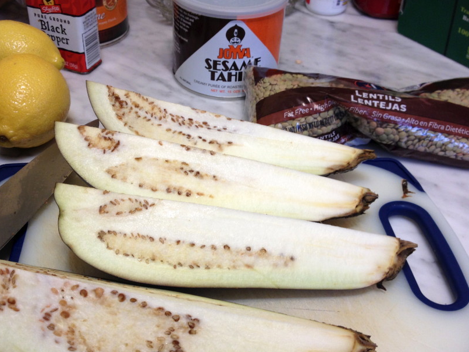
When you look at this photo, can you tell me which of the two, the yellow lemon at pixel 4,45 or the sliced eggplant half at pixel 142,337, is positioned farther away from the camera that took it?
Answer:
The yellow lemon.
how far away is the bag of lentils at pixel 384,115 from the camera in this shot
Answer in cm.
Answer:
47.0cm.
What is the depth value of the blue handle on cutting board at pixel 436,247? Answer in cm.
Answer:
42.0cm.
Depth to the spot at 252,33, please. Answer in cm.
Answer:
49.8cm.
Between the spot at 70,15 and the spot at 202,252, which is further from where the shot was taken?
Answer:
The spot at 70,15.
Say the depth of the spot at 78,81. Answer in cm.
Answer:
55.8cm.
